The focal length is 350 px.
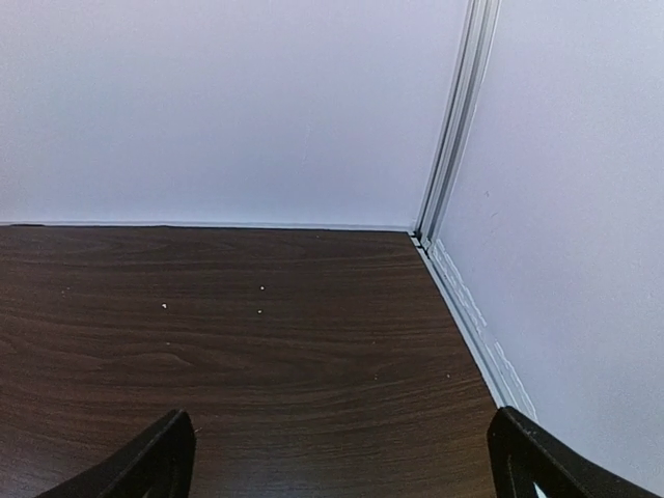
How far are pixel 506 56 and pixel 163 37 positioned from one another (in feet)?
1.422

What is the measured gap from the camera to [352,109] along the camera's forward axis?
0.450 metres

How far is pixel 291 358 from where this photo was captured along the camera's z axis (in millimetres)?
320

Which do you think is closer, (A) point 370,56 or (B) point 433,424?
(B) point 433,424

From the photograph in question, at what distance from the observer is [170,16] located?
1.121 feet

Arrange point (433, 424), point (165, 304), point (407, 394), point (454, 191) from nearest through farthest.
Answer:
point (433, 424)
point (407, 394)
point (165, 304)
point (454, 191)

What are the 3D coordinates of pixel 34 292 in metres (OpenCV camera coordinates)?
(-0.371, 0.055, 0.318)

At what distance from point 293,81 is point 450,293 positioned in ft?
1.115

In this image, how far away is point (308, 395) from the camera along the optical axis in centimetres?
28.9

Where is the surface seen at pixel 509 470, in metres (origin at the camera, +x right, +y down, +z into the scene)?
(0.049, 0.063, 0.078)

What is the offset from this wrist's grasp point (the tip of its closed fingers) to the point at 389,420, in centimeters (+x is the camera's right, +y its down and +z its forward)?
(4.4, 9.5, 18.4)

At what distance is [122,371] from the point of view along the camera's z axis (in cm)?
27.0

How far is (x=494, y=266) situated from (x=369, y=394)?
224 mm

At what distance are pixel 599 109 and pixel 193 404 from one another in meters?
0.442

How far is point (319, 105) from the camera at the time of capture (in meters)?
0.441

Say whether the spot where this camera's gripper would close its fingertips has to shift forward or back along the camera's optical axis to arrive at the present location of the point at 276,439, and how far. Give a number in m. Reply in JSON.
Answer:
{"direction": "forward", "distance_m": 0.157}

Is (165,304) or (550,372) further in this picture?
(165,304)

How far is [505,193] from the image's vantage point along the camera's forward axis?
1.266ft

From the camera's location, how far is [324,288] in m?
0.408

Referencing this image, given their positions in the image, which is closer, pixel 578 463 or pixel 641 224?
pixel 578 463

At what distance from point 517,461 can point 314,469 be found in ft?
0.669

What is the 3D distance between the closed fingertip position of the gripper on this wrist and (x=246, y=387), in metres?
0.221

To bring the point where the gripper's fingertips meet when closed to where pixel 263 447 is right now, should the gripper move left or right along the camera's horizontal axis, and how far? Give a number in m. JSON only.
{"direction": "left", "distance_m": 0.060}

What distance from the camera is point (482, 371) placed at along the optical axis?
33.2 cm

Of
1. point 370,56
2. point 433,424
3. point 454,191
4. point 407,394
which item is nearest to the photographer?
point 433,424

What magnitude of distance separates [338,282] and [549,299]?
24.1 cm

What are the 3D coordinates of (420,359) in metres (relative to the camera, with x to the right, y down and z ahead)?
(0.084, 0.114, 0.337)
